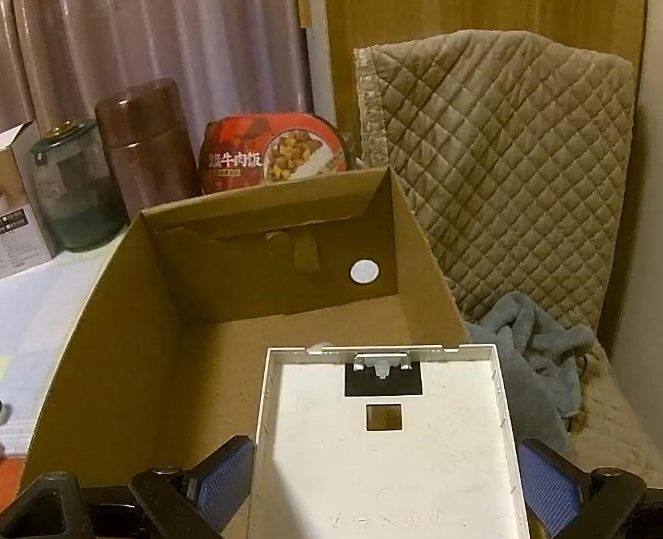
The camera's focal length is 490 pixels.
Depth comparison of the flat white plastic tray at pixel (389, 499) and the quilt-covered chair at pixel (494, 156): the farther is the quilt-covered chair.
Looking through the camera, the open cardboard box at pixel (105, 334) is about 30.2 centimeters away.
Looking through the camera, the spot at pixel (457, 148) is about 63.9 centimeters away.
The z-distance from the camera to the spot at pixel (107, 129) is 54.5 centimeters.
